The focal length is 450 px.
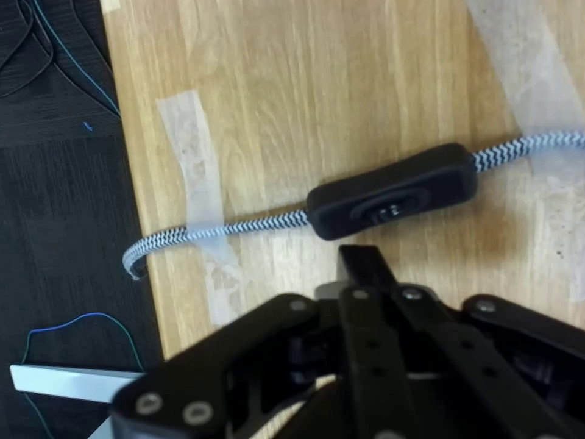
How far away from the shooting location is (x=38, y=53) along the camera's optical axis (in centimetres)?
99.4

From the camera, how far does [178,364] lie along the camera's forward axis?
0.312 feet

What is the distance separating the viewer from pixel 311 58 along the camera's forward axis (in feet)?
0.537

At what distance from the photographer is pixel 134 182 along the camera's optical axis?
0.197 metres

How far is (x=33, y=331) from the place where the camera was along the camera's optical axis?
48.02 inches

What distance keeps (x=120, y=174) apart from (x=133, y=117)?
0.892 metres

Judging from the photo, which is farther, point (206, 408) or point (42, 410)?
point (42, 410)

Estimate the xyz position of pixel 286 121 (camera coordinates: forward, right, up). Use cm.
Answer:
(17.2, -0.2, 3.8)

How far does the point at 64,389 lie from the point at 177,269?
1268 mm

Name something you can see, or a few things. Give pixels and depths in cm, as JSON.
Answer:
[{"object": "black inline switch", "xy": [393, 190], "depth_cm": 14.5}]

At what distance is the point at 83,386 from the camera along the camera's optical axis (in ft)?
3.965

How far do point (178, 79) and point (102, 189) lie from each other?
0.949 meters

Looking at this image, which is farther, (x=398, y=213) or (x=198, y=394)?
(x=398, y=213)

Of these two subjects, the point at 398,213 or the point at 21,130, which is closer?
the point at 398,213

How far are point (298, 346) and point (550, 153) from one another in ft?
0.347

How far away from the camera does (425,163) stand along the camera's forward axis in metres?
0.148

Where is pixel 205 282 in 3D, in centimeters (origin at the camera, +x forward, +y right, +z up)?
(19.9, -3.9, -2.8)

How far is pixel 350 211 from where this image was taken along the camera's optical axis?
0.151m
